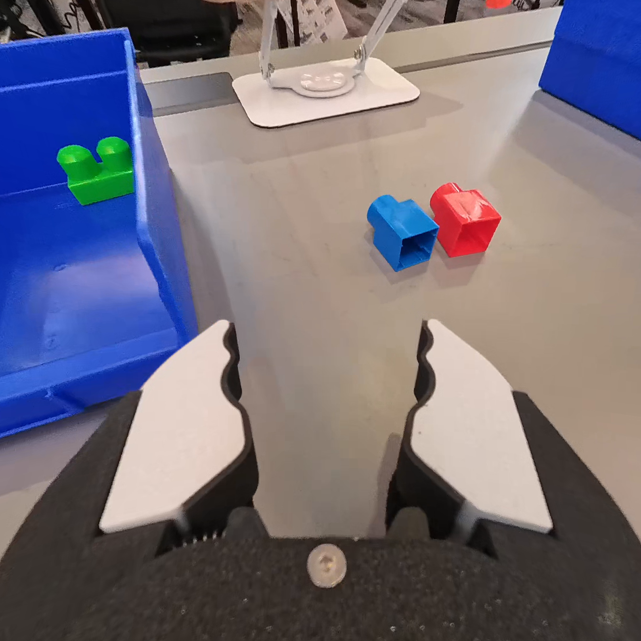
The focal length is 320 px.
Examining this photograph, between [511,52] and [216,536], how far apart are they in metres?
0.727

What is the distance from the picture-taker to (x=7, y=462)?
174 millimetres

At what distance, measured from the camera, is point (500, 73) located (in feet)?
1.554

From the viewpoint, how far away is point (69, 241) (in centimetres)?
28.4

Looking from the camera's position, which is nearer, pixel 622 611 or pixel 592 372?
pixel 622 611

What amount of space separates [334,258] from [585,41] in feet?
1.301

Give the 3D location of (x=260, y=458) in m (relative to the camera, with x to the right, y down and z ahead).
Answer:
(-0.032, 0.075, 0.168)

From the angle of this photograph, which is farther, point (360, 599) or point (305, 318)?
point (305, 318)

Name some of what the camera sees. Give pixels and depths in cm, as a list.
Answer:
- green two-stud block (97,173): 30.6 cm
- document stand (326,90): 43.7 cm
- blue block (402,233): 22.8 cm
- red block (466,221): 23.0 cm
- grey table (322,293): 23.8 cm

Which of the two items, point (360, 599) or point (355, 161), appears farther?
point (355, 161)

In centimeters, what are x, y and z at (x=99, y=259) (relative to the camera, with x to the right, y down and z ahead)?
(-17.7, -4.6, 26.7)

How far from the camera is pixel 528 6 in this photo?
279.8 cm

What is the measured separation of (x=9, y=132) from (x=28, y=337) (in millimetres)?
204

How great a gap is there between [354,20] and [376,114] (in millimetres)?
3811

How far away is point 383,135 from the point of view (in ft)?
1.240

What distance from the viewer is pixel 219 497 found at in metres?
0.064

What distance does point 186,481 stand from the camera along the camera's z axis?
6.4 centimetres

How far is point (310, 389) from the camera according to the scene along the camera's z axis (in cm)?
19.1
